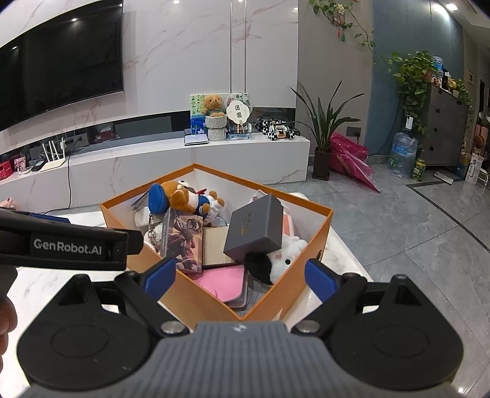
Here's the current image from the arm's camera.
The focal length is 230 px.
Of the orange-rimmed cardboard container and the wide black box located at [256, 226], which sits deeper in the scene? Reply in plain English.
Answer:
The wide black box is the more distant one.
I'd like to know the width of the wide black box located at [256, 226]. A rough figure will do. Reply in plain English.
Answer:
Probably around 8 centimetres.
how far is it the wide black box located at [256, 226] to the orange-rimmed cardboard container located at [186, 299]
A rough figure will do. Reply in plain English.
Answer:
Straight line: 12 centimetres.
